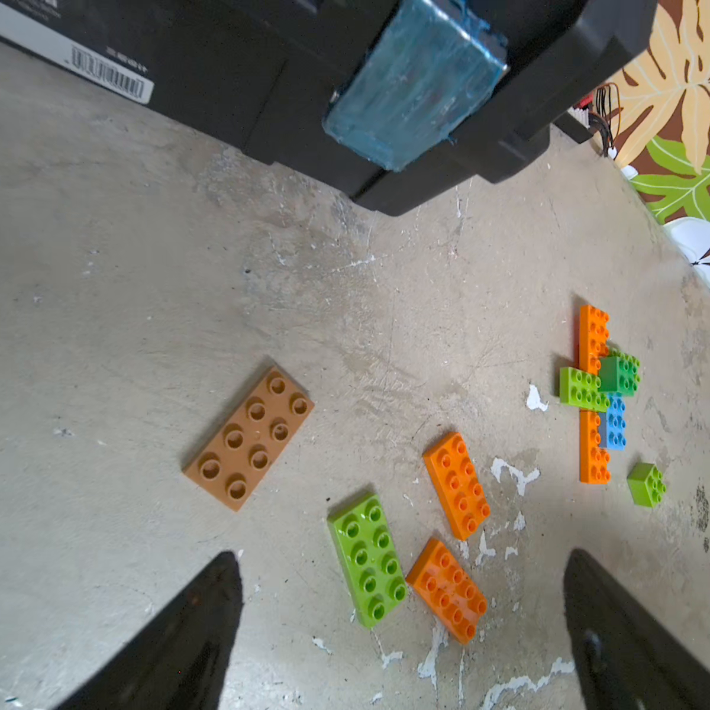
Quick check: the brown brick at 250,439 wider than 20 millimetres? yes
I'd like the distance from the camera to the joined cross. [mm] 374 millimetres
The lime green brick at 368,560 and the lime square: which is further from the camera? the lime square
